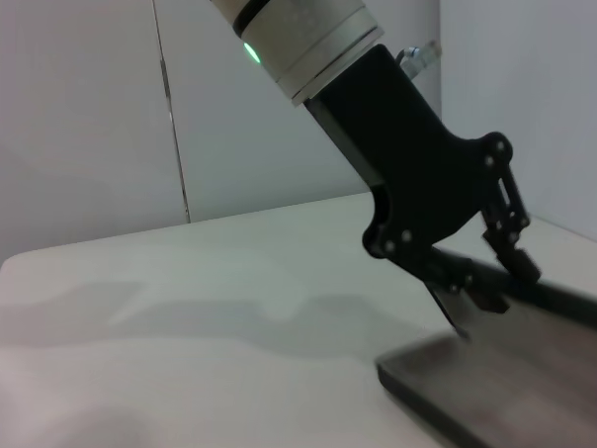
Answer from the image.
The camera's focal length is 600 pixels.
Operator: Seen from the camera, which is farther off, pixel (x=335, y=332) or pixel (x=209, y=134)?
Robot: pixel (x=209, y=134)
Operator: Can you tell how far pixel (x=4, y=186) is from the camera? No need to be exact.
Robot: 71 cm
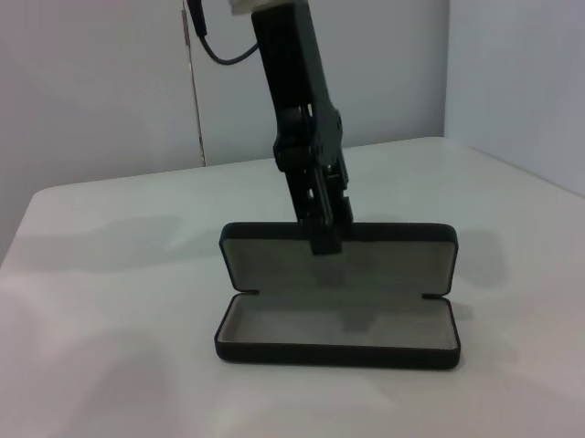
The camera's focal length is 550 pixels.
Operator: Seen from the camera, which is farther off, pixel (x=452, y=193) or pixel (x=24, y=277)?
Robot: pixel (x=452, y=193)
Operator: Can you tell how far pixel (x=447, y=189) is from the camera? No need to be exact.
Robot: 70 cm
